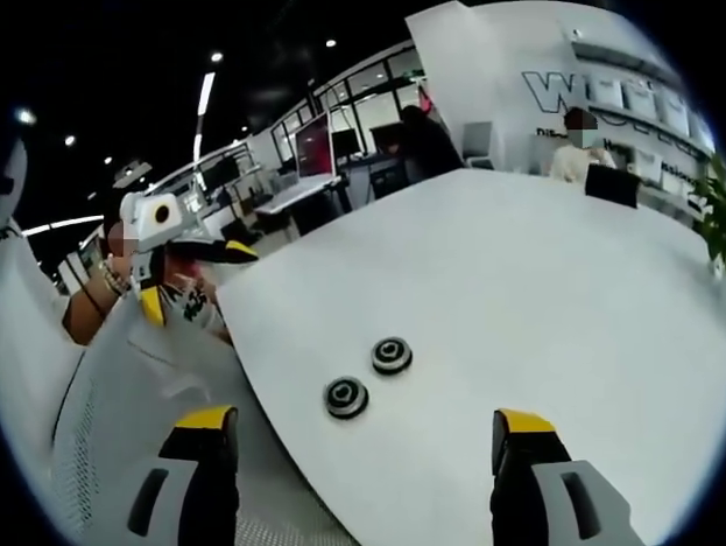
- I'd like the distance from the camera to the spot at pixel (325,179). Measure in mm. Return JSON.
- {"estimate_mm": 801}
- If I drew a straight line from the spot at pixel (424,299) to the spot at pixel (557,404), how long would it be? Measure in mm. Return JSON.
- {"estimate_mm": 223}
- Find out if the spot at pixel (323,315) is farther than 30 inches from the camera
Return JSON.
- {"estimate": false}
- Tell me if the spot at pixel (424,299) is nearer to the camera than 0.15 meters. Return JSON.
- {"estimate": false}
